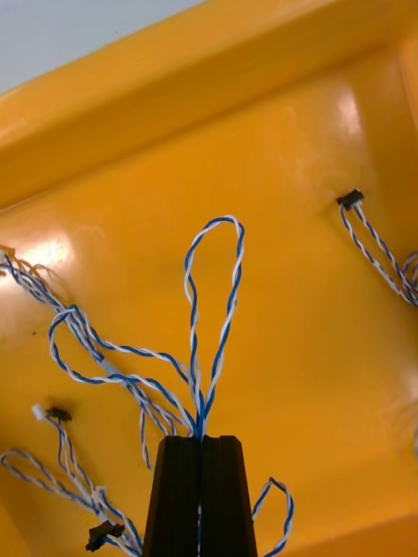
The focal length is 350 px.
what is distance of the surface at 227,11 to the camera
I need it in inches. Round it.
4 inches
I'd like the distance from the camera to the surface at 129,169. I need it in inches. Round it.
7 inches
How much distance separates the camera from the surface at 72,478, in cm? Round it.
21 centimetres
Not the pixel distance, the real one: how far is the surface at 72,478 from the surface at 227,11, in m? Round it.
0.24 metres
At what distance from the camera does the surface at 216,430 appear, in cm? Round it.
20 centimetres
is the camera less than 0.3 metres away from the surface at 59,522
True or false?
True
